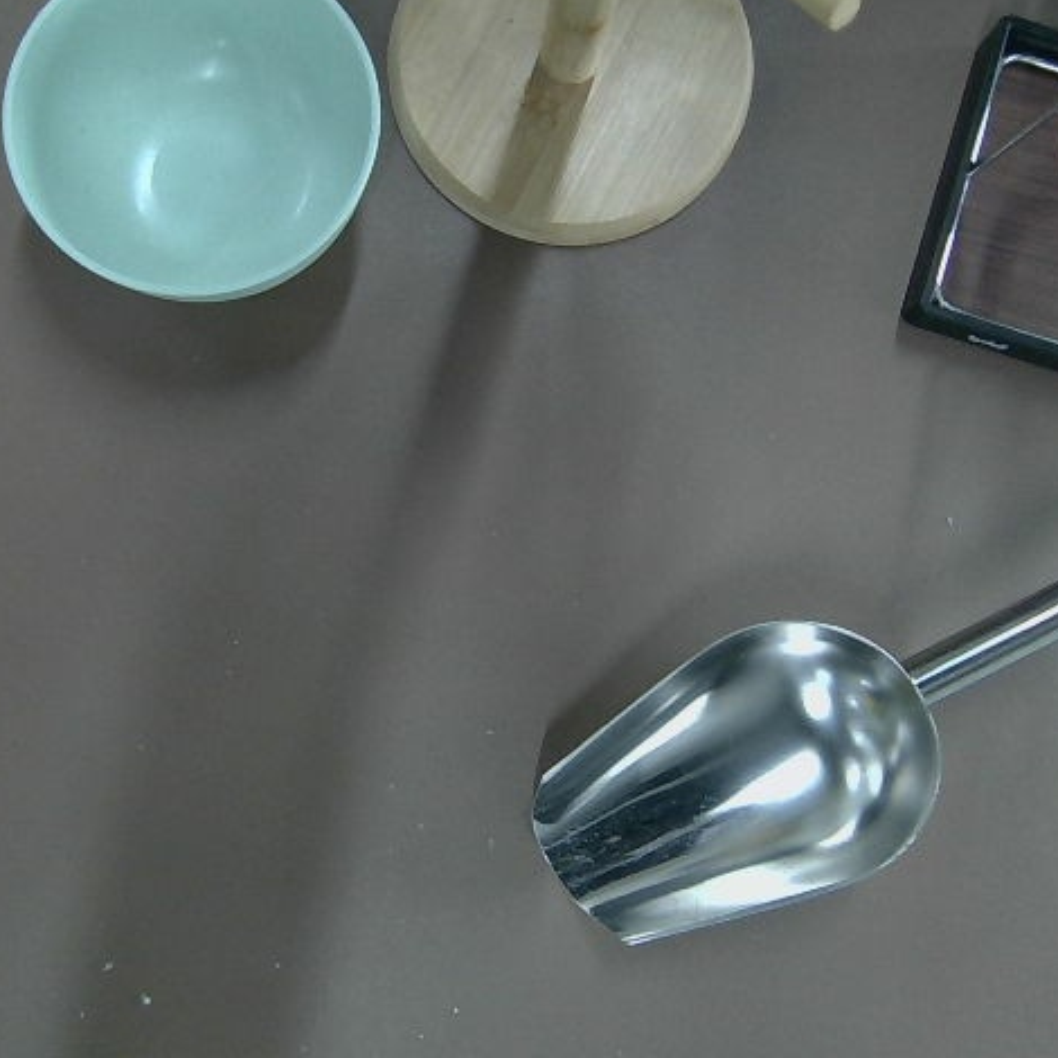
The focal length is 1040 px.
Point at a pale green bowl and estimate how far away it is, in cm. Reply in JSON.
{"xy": [194, 118], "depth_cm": 41.7}
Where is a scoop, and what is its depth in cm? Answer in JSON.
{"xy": [773, 770], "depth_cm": 38.4}
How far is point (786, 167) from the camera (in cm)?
43.2
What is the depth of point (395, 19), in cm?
42.8
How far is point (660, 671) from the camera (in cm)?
41.2
